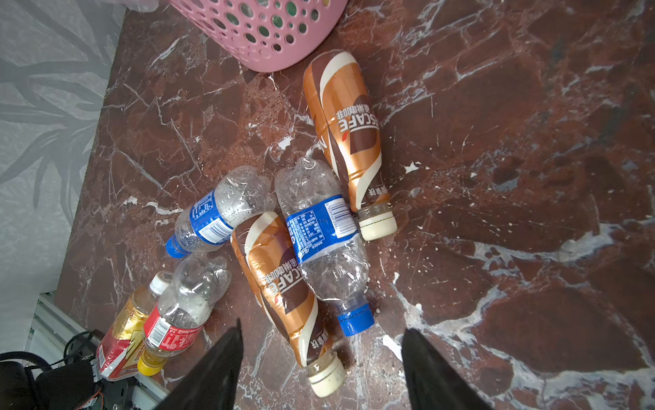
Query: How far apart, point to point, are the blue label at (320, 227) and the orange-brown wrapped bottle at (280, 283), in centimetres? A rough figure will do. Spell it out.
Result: six centimetres
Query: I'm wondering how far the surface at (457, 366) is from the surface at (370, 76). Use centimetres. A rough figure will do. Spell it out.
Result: twenty-seven centimetres
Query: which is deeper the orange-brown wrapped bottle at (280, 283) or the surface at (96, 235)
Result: the surface at (96, 235)
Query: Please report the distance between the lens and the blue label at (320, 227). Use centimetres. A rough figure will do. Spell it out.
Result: twenty-one centimetres
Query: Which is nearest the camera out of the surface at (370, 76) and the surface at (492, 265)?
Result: the surface at (492, 265)
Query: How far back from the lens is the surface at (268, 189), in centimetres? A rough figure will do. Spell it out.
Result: twenty-seven centimetres
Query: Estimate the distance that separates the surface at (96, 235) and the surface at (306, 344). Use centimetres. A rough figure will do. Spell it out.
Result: fifty-one centimetres
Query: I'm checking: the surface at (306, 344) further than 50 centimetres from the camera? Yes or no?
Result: no
